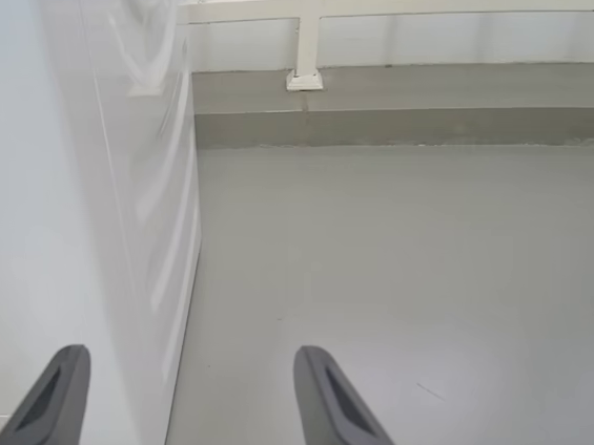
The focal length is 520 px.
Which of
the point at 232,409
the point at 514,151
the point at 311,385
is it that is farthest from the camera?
the point at 514,151

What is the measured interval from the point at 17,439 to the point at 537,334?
71.9 cm

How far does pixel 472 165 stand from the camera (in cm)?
106.8

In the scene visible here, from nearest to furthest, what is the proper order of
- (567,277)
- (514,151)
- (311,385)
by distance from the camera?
1. (311,385)
2. (567,277)
3. (514,151)

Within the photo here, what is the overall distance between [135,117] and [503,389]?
49.5 cm

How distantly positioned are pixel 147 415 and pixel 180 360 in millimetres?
203

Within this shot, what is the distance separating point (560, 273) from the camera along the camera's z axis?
80.6 centimetres

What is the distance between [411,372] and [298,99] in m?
0.696

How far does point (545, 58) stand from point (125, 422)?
123.5 centimetres

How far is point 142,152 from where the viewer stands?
402 millimetres

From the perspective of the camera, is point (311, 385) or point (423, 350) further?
point (423, 350)

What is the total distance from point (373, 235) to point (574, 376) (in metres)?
0.338

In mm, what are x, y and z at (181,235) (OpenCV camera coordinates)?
(-134, 13, 599)

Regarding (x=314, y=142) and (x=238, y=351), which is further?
(x=314, y=142)

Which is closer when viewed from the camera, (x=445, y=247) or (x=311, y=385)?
(x=311, y=385)

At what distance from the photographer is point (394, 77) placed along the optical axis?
49.45 inches

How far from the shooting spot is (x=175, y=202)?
0.565 metres

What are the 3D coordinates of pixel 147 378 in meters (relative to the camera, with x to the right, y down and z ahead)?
(-0.123, 0.128, 0.406)

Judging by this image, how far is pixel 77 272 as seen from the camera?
28.6cm

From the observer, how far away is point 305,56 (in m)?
1.182

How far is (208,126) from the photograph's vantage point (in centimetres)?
111.6

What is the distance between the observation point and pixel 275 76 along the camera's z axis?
1.257m

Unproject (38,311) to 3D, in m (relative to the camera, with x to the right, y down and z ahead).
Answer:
(-0.164, 0.054, 0.302)
